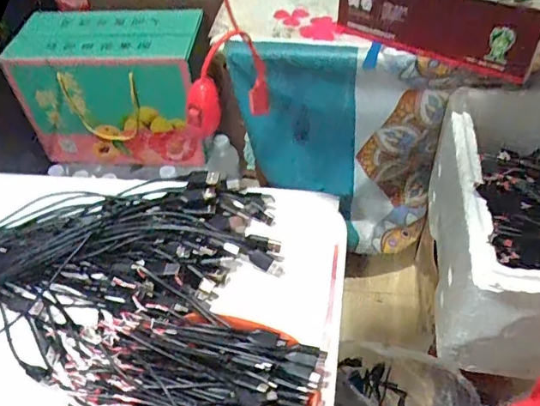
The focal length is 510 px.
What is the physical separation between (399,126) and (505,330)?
33.8 centimetres

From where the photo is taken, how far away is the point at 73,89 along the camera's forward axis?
859mm

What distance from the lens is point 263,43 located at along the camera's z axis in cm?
66.9

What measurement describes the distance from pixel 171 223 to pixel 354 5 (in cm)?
38.0

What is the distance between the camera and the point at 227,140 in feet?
3.34

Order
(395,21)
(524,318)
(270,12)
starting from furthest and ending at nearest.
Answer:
(270,12) → (395,21) → (524,318)

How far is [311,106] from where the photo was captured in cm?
74.7

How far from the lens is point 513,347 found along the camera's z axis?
2.021 ft

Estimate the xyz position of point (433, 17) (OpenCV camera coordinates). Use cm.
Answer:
(19.3, -21.8, 60.8)

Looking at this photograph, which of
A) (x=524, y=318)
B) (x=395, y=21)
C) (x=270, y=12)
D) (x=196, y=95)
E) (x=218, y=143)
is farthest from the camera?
(x=218, y=143)

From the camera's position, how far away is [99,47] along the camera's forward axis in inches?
33.46

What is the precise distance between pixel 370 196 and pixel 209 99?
527 mm

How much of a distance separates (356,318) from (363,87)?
0.49m

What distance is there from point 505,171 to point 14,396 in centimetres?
60.8

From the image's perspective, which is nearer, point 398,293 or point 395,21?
point 395,21

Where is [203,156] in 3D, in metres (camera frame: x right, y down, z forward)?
(-0.129, -0.090, 0.982)

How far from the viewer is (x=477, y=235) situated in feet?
1.86

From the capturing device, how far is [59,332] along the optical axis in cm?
43.7

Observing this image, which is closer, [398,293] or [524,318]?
[524,318]

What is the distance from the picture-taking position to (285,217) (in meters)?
0.52

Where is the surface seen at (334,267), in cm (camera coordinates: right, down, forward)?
(6.2, 6.1, 48.3)

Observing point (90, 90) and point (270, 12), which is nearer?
point (270, 12)

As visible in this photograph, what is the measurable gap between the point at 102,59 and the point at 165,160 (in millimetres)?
231
